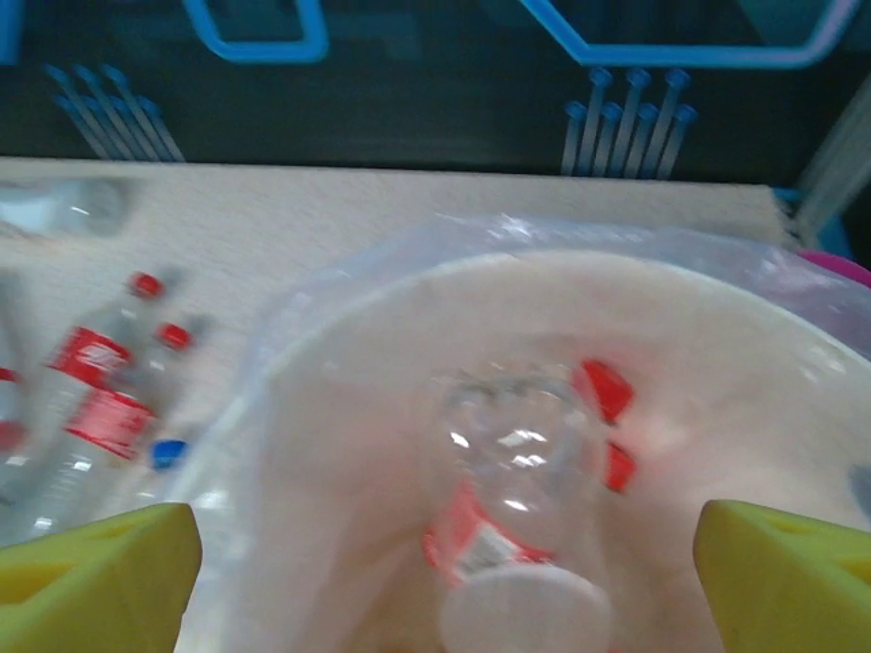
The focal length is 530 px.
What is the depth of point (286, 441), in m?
0.190
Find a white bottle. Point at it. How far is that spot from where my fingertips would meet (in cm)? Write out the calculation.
Where the fingertips would meet: pixel (445, 529), depth ≈ 9.3 cm
White bottle: pixel (116, 414), depth ≈ 45.7 cm
Ahead = object depth - fingertip depth = 45.7 - 9.3 = 36.4 cm
Right of the fingertips ≈ -27.9 cm
Down from the fingertips ≈ 3.7 cm
Distance = sqrt(ahead^2 + right^2 + down^2) = sqrt(36.4^2 + (-27.9)^2 + 3.7^2) = 46.0 cm
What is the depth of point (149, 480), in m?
0.482
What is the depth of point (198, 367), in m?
0.539
